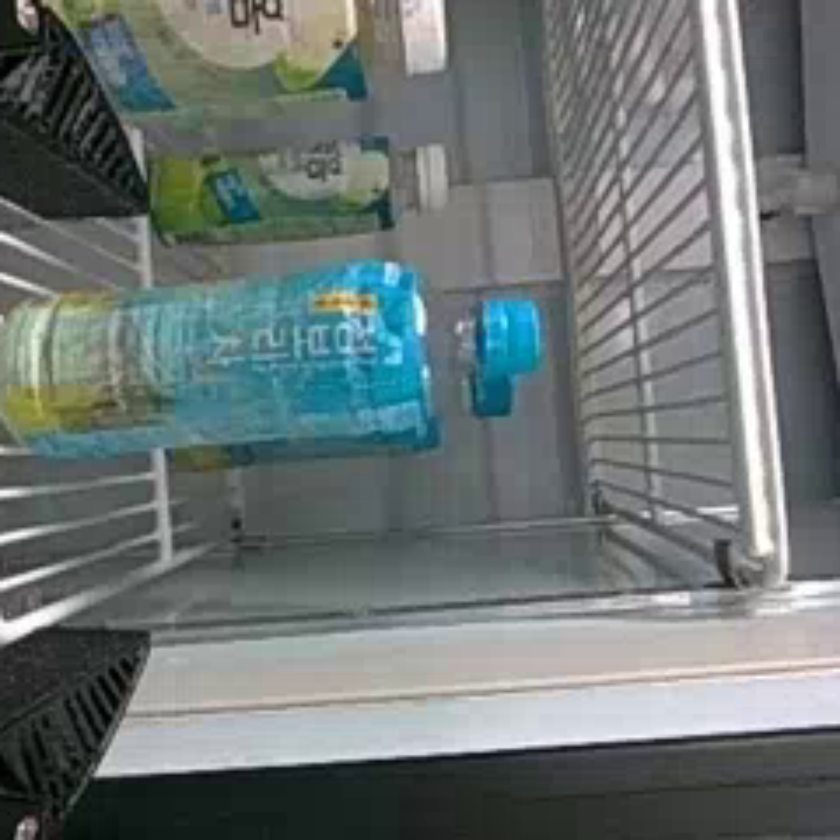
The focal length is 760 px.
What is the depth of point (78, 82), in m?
0.151
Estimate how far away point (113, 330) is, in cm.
28.2
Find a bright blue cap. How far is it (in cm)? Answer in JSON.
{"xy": [509, 316], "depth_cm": 29.3}
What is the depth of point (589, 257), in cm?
57.1
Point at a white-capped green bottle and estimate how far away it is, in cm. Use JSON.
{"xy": [334, 187], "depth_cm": 43.9}
